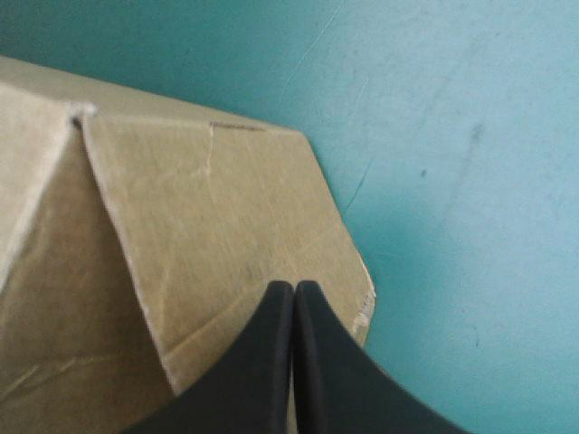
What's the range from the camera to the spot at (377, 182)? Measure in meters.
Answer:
The spot at (377, 182) has a depth from the camera of 0.276 m.
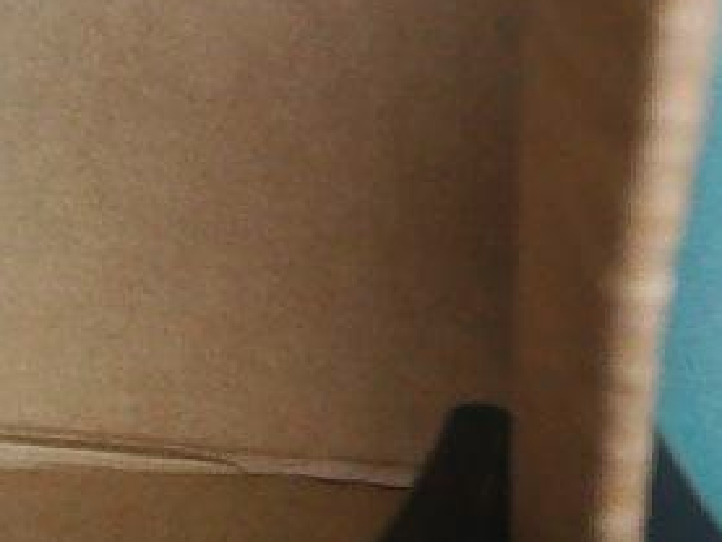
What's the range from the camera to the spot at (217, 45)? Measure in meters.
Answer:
The spot at (217, 45) has a depth from the camera of 0.183 m.
